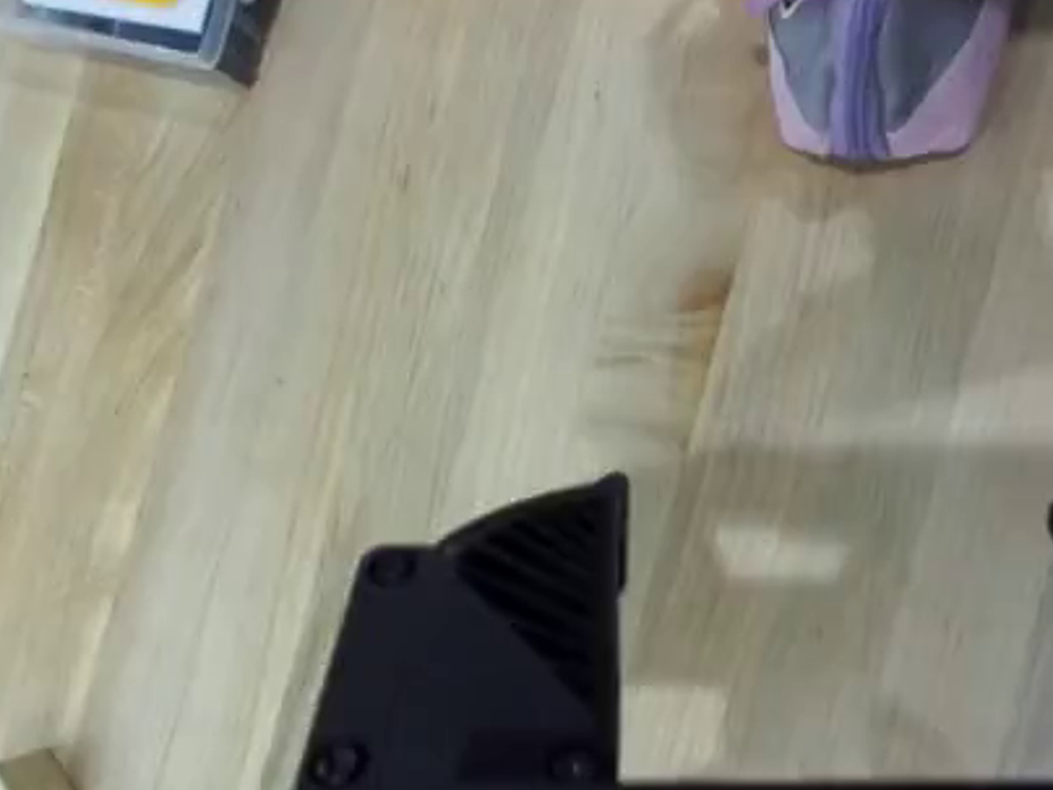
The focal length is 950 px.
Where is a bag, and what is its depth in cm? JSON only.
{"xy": [887, 43], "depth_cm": 29.6}
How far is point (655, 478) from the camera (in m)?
0.37
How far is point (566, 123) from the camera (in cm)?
38.6
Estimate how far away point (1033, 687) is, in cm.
33.5
